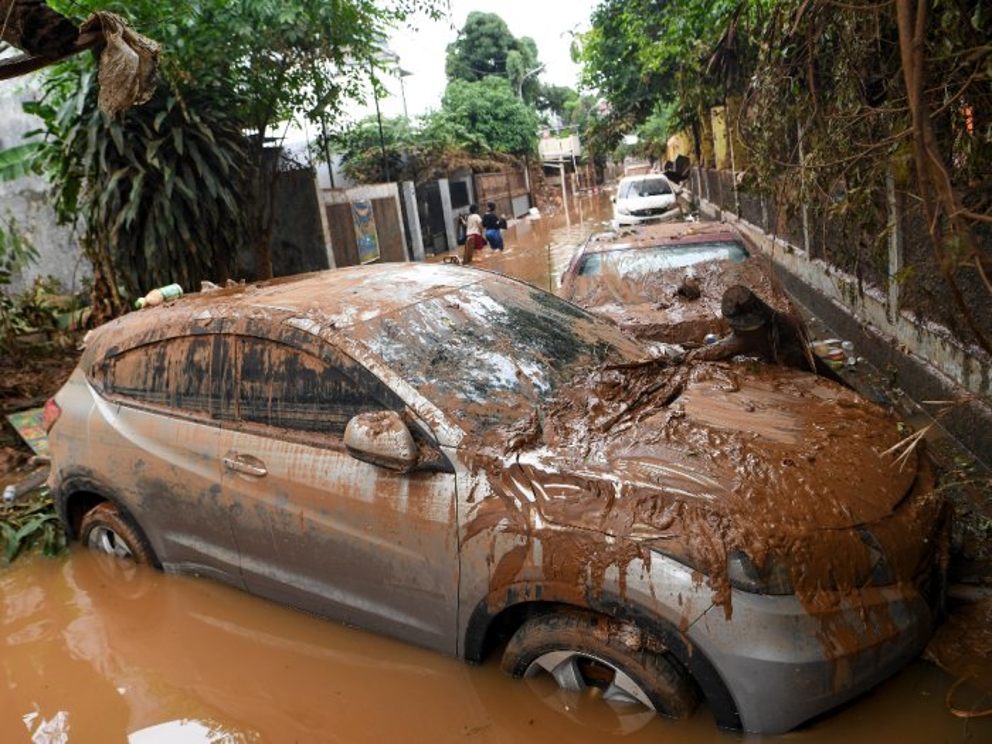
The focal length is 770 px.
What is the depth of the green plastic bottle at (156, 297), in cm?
495.3
